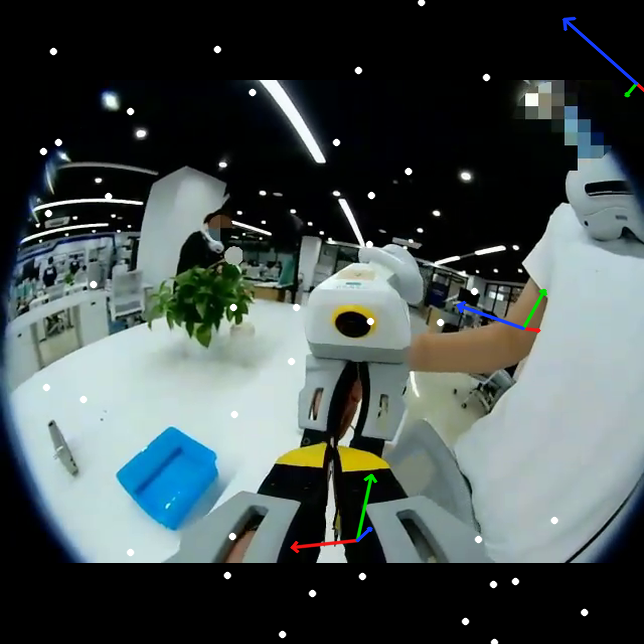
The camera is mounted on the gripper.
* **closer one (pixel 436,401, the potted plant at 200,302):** The potted plant at 200,302.
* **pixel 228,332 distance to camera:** 36 inches.
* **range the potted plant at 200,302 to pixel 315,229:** 202 inches.
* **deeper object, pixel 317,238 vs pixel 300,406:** Pixel 317,238.
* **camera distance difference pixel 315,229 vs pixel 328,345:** 185 inches.
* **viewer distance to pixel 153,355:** 22 inches.
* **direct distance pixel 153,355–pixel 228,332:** 15 inches.
